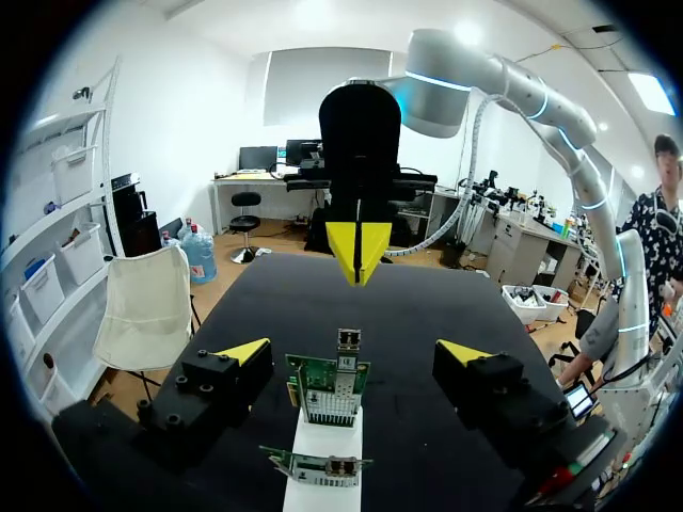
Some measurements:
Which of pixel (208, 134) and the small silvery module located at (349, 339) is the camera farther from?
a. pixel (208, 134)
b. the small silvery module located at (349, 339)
a
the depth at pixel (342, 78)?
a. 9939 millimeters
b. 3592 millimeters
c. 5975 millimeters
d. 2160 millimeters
d
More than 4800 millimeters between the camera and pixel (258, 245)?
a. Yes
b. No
b
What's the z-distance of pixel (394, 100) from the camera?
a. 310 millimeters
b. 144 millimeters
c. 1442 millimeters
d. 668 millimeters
b
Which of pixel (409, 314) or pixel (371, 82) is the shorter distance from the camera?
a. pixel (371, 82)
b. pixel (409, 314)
a
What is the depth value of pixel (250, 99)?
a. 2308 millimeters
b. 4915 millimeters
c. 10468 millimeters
a
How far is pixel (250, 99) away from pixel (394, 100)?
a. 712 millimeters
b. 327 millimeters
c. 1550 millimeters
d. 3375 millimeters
d
